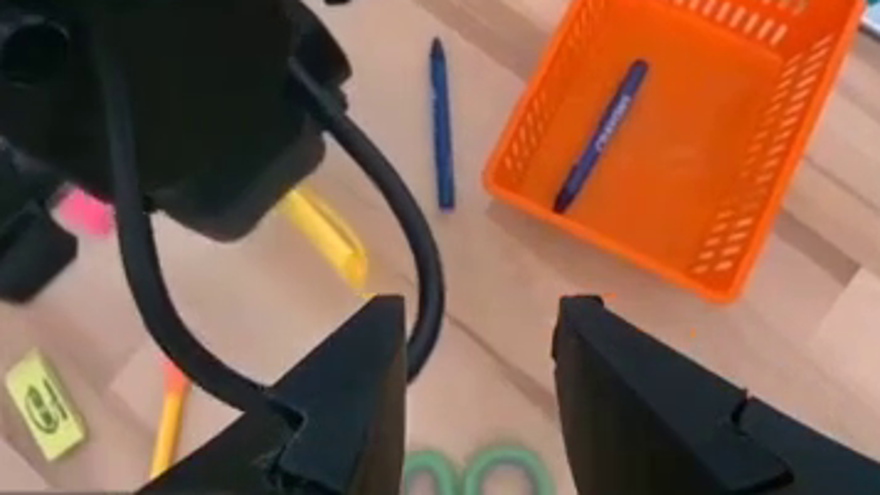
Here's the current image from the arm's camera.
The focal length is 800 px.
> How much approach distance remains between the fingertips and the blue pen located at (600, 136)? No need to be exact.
27 cm
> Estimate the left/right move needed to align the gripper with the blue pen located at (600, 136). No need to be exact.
8 cm right
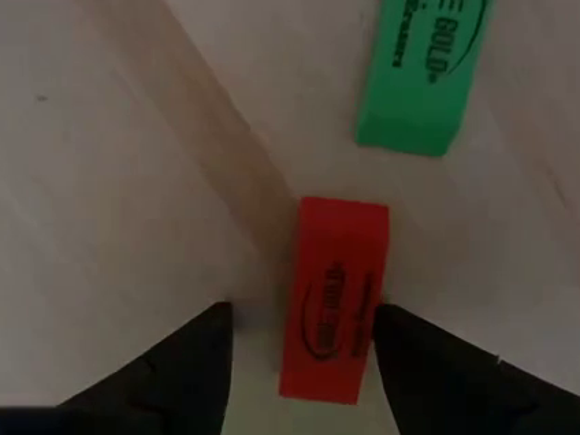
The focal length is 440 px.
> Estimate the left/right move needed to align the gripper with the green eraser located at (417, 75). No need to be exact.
2 cm right
